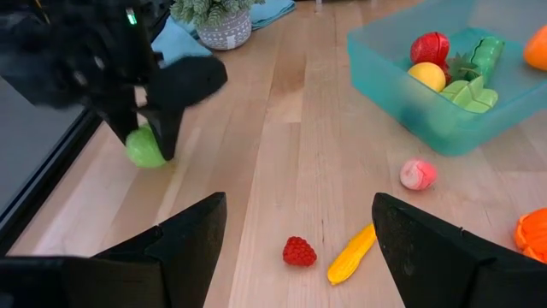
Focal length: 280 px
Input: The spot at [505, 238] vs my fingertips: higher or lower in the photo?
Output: Lower.
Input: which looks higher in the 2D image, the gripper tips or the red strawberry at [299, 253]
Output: The gripper tips.
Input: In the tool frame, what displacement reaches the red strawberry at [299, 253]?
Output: 8 mm to the right / 92 mm down / 84 mm forward.
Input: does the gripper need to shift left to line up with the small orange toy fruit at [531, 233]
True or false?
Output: False.
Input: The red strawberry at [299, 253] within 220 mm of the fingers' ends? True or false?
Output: True.
